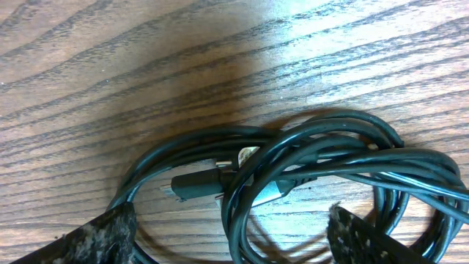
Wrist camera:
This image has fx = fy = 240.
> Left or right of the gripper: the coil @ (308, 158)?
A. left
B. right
B.
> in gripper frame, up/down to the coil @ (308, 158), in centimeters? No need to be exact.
Up 2 cm.
